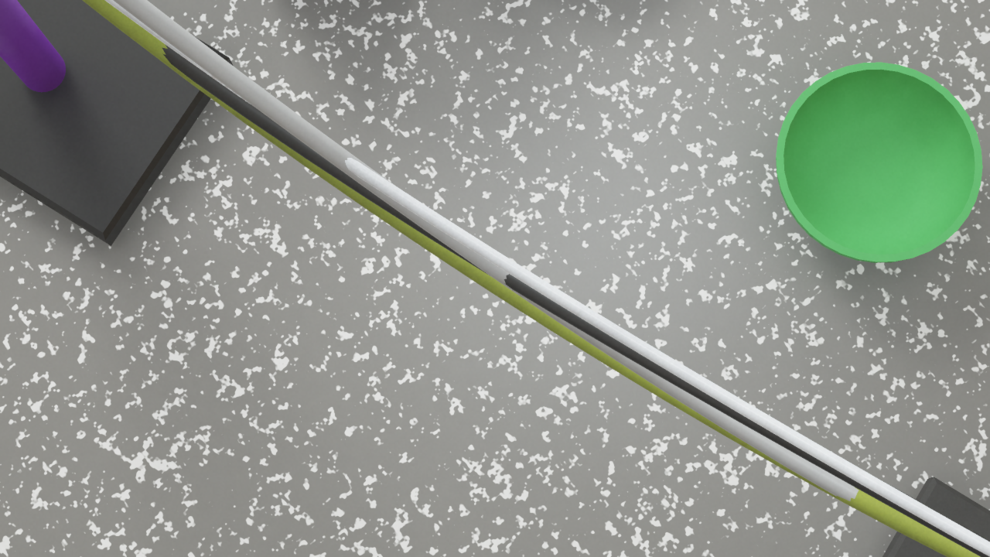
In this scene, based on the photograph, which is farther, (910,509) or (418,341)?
(418,341)

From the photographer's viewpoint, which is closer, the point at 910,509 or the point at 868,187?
the point at 910,509

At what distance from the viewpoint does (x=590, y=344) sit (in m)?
0.575

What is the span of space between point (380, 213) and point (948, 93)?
275mm

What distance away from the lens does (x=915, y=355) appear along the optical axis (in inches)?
28.97

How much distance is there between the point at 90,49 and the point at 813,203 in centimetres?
30.5

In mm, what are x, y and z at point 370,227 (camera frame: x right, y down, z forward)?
(-51, -21, 747)

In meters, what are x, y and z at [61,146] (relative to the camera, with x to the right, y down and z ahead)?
(-0.178, -0.054, 0.739)

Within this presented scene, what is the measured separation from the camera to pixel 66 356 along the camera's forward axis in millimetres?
738

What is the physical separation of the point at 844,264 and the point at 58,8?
0.343 metres

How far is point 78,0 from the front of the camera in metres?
0.751

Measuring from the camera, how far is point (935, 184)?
29.21 inches

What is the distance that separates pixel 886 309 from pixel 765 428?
231 mm

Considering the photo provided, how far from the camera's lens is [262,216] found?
29.47 inches

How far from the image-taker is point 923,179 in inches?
29.33

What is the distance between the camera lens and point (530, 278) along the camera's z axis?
0.536m
